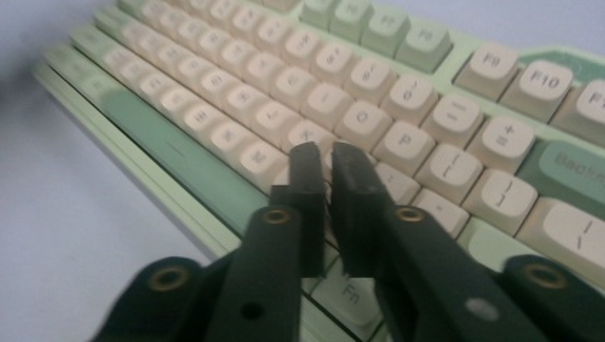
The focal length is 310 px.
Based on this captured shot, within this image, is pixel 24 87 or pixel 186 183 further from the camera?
pixel 24 87

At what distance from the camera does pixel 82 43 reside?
182mm

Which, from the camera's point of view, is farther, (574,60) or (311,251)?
(574,60)

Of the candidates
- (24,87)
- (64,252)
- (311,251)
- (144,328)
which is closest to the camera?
(144,328)

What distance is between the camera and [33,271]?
0.491 ft

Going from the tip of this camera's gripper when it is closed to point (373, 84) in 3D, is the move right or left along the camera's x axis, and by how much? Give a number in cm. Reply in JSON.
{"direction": "right", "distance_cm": 2.0}

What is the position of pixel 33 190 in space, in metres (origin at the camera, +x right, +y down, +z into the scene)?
(-0.150, 0.011, 0.172)

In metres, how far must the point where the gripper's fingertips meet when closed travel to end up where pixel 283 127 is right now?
0.035

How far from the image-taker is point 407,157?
114mm

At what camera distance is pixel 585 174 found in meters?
0.097

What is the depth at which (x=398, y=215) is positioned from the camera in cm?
7.2

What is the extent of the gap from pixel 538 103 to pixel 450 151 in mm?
37

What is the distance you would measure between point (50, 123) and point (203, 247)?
0.470 ft

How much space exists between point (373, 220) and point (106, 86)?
0.159m

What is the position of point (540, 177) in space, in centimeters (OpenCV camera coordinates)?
(7.8, 0.2, 10.1)

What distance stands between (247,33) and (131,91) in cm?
6.9

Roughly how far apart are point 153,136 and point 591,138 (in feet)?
0.566

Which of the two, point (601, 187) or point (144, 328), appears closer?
point (144, 328)

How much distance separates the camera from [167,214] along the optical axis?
150 millimetres

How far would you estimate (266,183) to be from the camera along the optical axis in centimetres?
12.0

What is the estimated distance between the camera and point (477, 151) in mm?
110

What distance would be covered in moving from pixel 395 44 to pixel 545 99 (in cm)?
6.0

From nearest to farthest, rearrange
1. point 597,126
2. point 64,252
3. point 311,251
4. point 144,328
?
point 144,328 < point 311,251 < point 597,126 < point 64,252

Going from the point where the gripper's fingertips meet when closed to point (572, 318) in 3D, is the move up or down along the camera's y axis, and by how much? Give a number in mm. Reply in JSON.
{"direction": "down", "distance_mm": 16}

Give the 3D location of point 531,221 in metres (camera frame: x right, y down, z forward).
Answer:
(0.073, 0.016, 0.097)

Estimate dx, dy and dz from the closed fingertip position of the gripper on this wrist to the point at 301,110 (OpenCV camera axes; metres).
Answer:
(-0.009, -0.033, 0.024)

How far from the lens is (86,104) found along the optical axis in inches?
6.57
